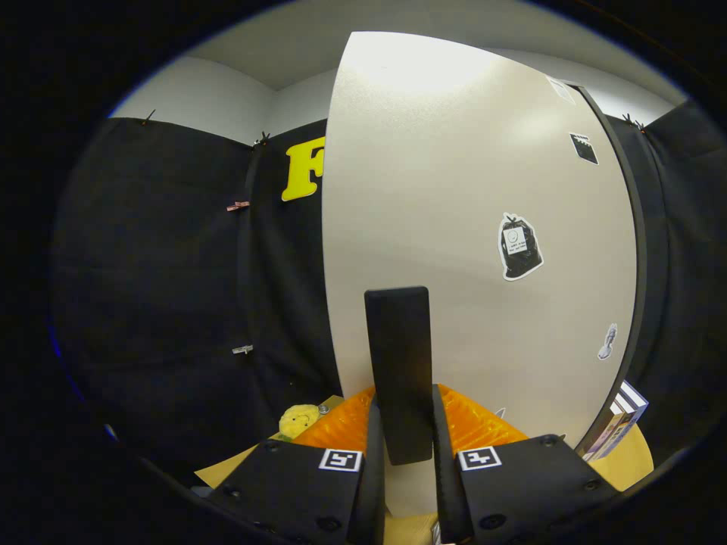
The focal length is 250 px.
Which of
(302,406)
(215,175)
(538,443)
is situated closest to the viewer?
(538,443)

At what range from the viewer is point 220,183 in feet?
2.71

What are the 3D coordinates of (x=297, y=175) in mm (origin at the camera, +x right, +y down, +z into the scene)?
(-262, -414, 855)

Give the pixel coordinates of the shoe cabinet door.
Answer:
(481, 189)

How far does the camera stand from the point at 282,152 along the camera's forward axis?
2.894 feet

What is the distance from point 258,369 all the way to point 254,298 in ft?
1.08

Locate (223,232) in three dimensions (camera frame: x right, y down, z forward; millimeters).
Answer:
(-552, -177, 841)

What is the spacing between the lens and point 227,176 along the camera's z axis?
2.786ft

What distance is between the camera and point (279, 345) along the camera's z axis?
35.28 inches

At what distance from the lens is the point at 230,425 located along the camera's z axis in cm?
68.4

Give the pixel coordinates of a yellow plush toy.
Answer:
[297, 418]

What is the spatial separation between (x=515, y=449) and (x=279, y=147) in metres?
1.17

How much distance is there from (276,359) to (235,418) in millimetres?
362

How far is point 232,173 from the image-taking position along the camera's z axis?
871mm

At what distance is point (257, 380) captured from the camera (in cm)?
87.5

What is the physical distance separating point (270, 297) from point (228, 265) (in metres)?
0.22

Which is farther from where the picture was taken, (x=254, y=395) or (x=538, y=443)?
(x=254, y=395)

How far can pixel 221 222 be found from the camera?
83.5 centimetres
